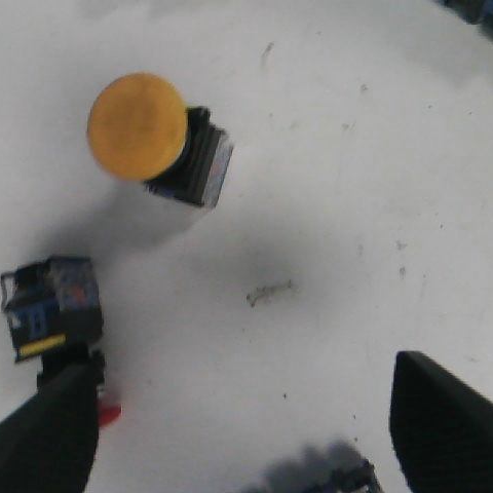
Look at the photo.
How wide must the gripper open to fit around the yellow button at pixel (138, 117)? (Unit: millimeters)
approx. 37 millimeters
